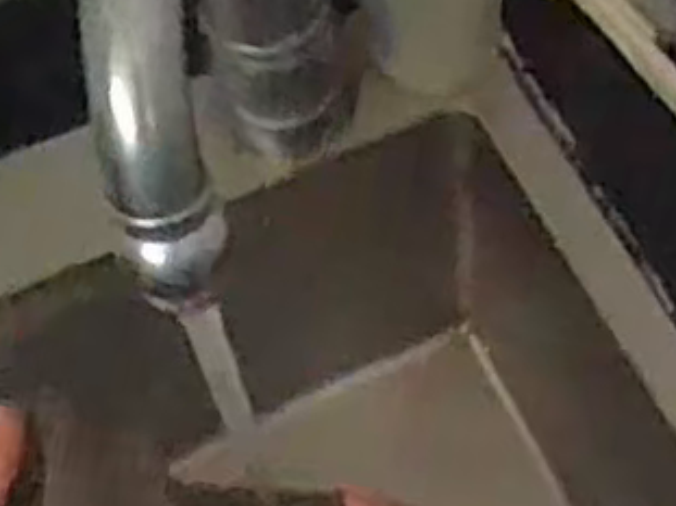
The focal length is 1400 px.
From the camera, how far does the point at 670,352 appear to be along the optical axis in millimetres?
569

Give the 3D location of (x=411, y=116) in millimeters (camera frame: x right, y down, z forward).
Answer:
(33, -61, 631)

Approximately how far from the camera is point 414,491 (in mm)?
799

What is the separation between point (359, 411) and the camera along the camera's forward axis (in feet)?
2.478

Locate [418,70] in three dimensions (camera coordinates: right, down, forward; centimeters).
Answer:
(3.6, -8.0, 62.1)

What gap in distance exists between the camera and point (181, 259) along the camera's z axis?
0.359 m

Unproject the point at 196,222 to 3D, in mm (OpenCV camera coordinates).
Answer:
(-35, -7, 356)

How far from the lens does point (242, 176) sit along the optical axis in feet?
2.097

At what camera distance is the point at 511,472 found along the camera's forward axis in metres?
0.753

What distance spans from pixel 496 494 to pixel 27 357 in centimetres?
26.3

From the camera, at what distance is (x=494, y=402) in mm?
760

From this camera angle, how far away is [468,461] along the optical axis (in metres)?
0.778

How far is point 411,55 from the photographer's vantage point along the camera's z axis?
2.032 feet
